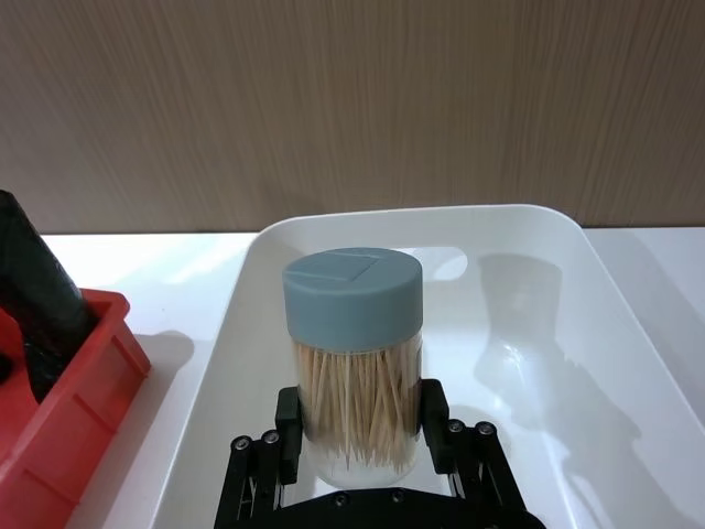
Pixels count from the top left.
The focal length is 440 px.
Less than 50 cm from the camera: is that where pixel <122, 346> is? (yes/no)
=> yes
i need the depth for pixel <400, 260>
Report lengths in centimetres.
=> approximately 14.5 cm
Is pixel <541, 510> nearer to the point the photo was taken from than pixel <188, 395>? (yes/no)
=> yes
